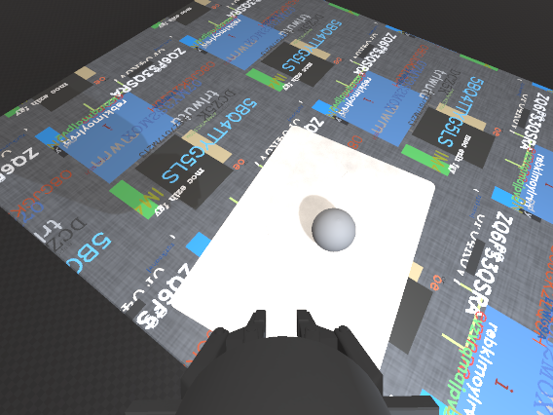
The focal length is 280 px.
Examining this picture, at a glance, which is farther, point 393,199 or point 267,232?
point 393,199

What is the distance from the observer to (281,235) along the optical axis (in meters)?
0.39

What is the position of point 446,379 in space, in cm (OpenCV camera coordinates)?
(19.1, 19.3, 30.9)

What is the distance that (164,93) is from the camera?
0.51 metres

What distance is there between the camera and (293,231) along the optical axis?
0.39 meters

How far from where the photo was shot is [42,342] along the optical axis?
860 millimetres

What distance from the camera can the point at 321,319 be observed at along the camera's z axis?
0.34 metres

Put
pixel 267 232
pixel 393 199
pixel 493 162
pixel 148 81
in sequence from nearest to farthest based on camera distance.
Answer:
pixel 267 232 → pixel 393 199 → pixel 493 162 → pixel 148 81

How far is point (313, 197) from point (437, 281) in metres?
0.20

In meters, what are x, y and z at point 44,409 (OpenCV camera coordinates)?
(-0.642, 0.560, 0.781)

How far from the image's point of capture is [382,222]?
1.312ft

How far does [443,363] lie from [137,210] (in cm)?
43.4

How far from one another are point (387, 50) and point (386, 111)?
0.19m

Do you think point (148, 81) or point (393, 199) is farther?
point (148, 81)

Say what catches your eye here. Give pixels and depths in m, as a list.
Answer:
- ball (333, 230): 0.333 m

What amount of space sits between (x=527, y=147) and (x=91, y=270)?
705mm

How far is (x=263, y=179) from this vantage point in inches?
16.90

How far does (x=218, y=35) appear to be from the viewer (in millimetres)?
602
